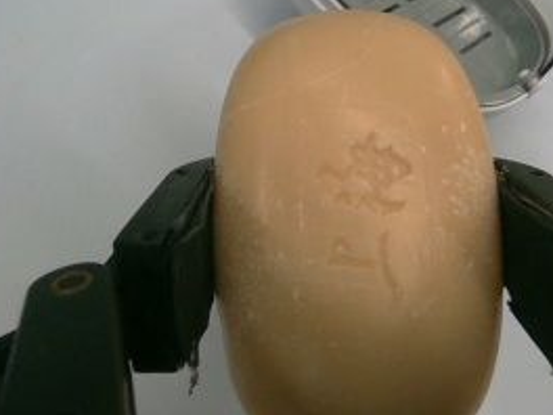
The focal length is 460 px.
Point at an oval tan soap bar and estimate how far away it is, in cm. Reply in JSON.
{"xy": [357, 235], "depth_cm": 6.9}
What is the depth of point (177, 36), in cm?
21.9
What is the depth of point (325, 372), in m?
0.069
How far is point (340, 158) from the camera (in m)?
0.071
